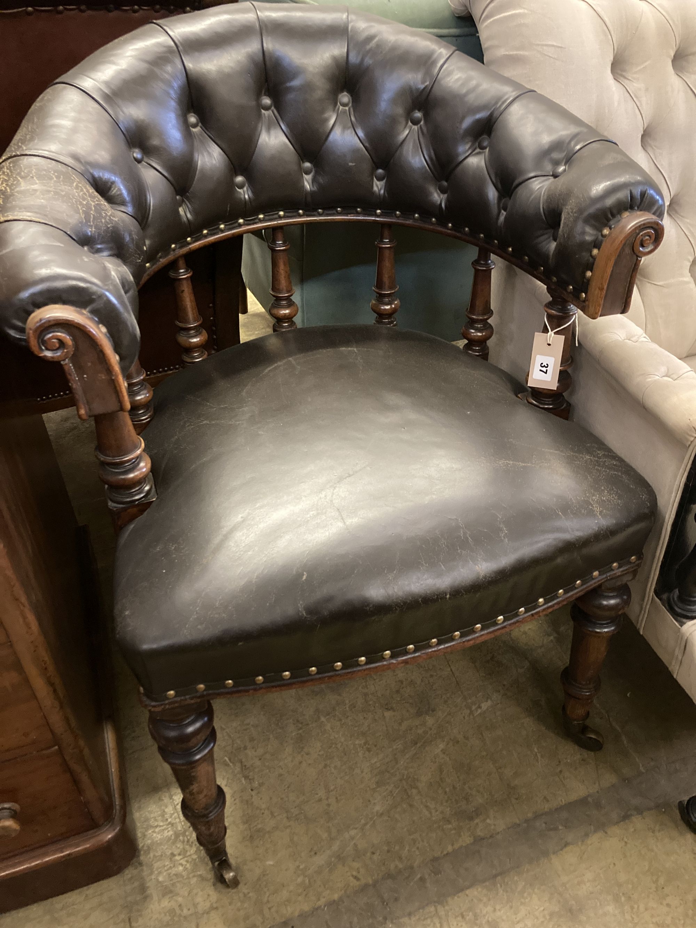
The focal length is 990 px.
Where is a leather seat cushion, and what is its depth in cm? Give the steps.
Pixel: (353, 508)
Endpoints: (119, 552), (620, 459)
Size in pixels = √((620 - 119)² + (552 - 459)²) = 510 px
True size ≈ 54.5 cm
Depth = focal length · true size / size in pixels = 990 · 54.5 / 510 = 105.8 cm
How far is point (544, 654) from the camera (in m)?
1.508
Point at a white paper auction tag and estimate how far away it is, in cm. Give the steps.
Pixel: (546, 361)
Endpoints: (542, 387), (547, 333)
Size in pixels = √((547 - 542)² + (387 - 333)²) = 54 px
True size ≈ 6.7 cm
Depth = focal length · true size / size in pixels = 990 · 6.7 / 54 = 122.8 cm
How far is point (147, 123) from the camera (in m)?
1.147
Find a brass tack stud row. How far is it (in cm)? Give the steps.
Pixel: (410, 648)
Endpoints: (139, 689), (637, 558)
Size in pixels = √((637 - 139)² + (689 - 558)²) = 515 px
True size ≈ 55.8 cm
Depth = focal length · true size / size in pixels = 990 · 55.8 / 515 = 107.3 cm
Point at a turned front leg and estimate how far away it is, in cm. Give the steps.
Pixel: (196, 778)
Endpoints: (177, 709), (231, 887)
Size in pixels = √((231 - 177)² + (887 - 709)²) = 186 px
True size ≈ 20.4 cm
Depth = focal length · true size / size in pixels = 990 · 20.4 / 186 = 108.6 cm
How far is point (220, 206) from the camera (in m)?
1.252
